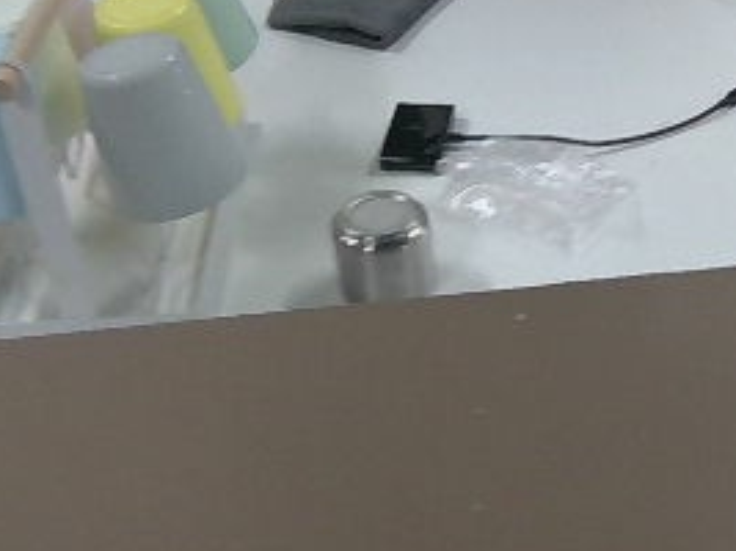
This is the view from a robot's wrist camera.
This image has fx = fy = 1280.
Which is the more distant of point (409, 64) and point (345, 389)?
Point (409, 64).
How far is point (345, 389) located from point (423, 67), in cm?
47.9 cm.
Of the two, point (423, 67) and point (467, 254), which one is farther back?
Point (423, 67).
Depth reading at point (45, 370), in cm?
58.5 cm.
For my depth test, please say which of point (508, 37) and point (618, 466) is the farther object.
Point (508, 37).
how far point (45, 370) from point (508, 37)
Give it in cm.
54.4 cm.
